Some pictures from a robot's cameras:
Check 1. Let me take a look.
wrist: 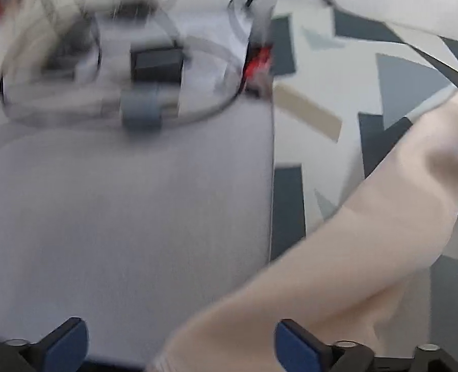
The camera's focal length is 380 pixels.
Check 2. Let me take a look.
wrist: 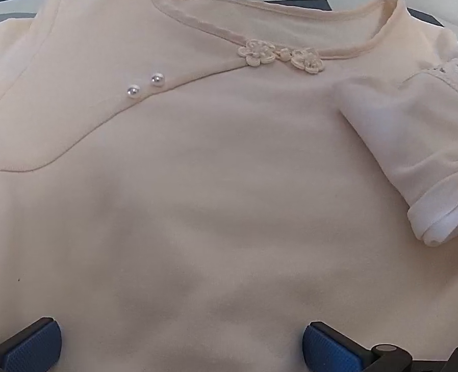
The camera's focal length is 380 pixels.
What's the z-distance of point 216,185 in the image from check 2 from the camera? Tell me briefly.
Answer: It's roughly 181 mm from the lens.
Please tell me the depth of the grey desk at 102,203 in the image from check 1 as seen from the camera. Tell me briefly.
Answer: It's roughly 248 mm from the lens.
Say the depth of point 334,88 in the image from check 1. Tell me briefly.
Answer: 391 mm or so.
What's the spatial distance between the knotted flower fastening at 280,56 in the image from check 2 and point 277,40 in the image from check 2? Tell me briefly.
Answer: About 21 mm apart.
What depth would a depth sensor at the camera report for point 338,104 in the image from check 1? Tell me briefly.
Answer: Around 372 mm.
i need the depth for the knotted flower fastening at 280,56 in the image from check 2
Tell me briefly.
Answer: Somewhere near 248 mm.
